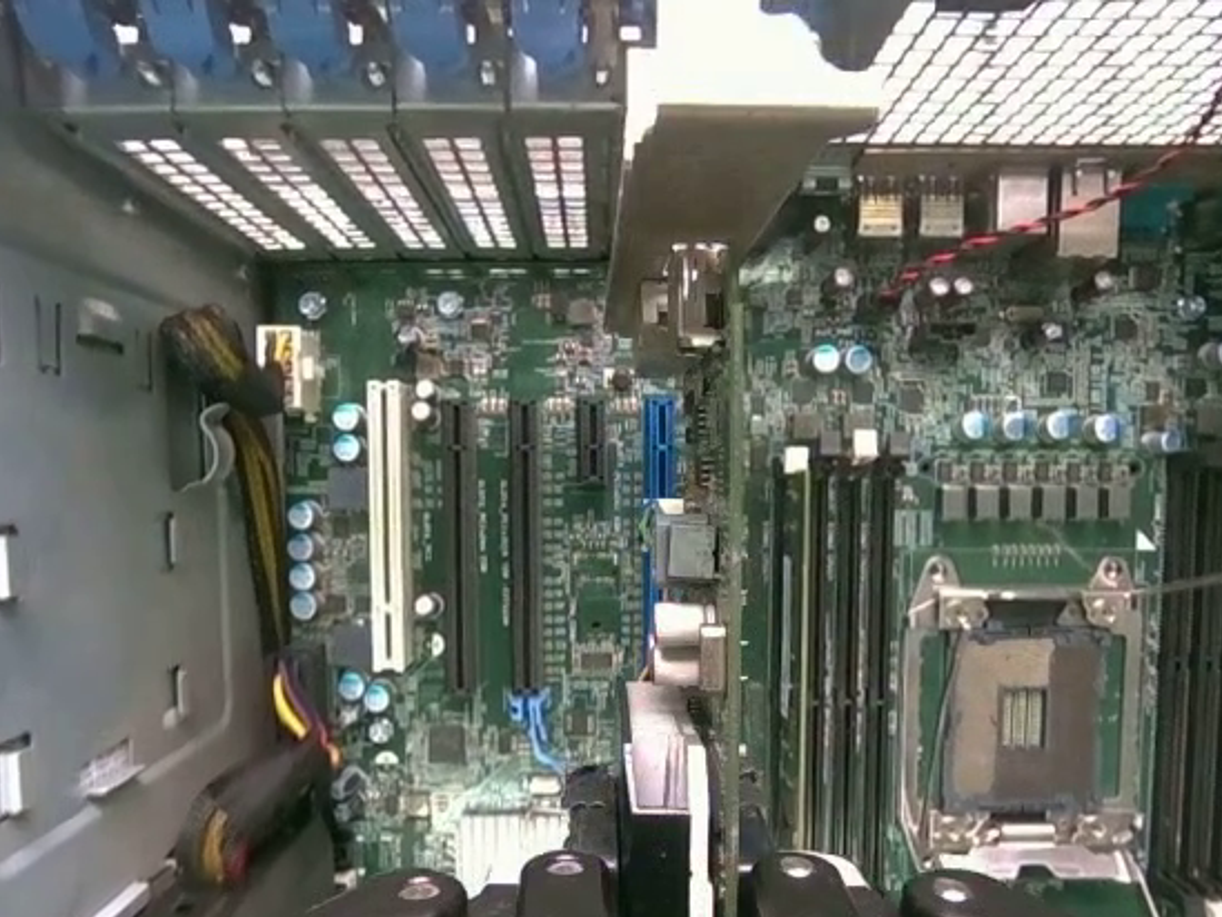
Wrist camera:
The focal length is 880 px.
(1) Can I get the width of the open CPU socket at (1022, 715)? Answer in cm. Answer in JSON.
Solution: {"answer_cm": 7.5}
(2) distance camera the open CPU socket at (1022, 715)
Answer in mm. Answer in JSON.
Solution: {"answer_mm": 277}
